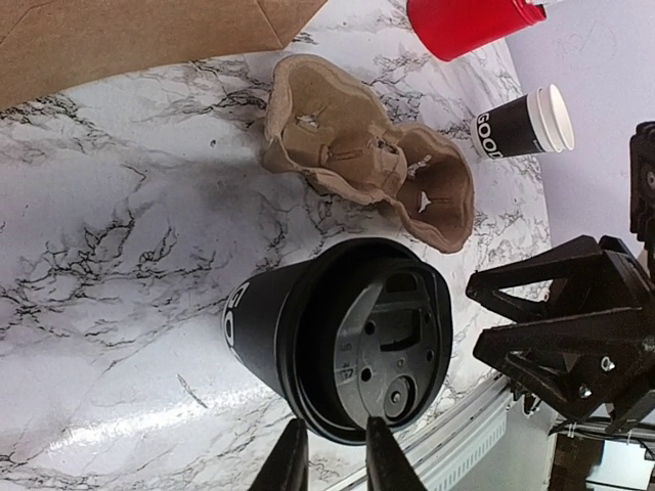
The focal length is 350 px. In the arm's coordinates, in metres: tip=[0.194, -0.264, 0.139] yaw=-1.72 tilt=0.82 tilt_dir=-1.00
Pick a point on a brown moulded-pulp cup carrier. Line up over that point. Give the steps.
Brown moulded-pulp cup carrier: pixel (368, 169)
Going straight down, the gripper lands at: (295, 410)
Gap right in the picture ≈ 0.111 m
Gap up in the picture ≈ 0.125 m
Picture right, in the arm's axes = (cos(yaw), sin(yaw)) = (cos(-1.72), sin(-1.72)) = (-0.149, -0.989)
Picture up, in the arm's axes = (-sin(yaw), cos(yaw)) = (0.989, -0.149)
Move = gap right × picture right + gap up × picture up = 0.111 × (-0.149, -0.989) + 0.125 × (0.989, -0.149) = (0.107, -0.128) m
New position = tip + move = (0.194, -0.264) + (0.107, -0.128) = (0.301, -0.392) m
Length of the move = √(0.107² + (-0.128)²) = 0.167 m
Lined up before the move (within 0.02 m)? 0.167 ≥ 0.02, so no
